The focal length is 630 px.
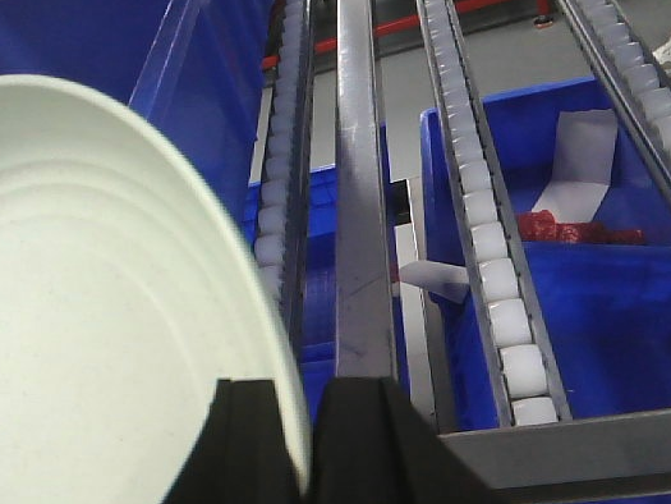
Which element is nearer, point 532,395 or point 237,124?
point 532,395

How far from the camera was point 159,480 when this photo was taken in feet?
0.476

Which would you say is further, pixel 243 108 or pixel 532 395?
pixel 243 108

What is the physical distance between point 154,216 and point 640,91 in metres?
0.491

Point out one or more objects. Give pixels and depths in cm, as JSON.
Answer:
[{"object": "steel bar", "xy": [362, 182], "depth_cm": 49.6}]

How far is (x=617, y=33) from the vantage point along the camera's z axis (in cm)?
58.0

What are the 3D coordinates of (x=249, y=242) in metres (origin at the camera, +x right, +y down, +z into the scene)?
(-0.072, -0.008, 0.525)

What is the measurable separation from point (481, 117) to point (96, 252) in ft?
1.503

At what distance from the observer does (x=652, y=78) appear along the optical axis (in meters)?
0.522

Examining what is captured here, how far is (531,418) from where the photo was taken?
353 millimetres

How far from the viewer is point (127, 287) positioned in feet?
0.518

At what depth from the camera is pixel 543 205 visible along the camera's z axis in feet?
3.790

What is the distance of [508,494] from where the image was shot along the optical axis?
0.341 meters

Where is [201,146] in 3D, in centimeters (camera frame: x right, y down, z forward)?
(-9.8, -7.7, 45.8)

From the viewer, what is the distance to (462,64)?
2.048 feet

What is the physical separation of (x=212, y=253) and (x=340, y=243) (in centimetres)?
32.1

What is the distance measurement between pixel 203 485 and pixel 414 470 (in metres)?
0.028

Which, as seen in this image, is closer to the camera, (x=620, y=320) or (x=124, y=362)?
(x=124, y=362)
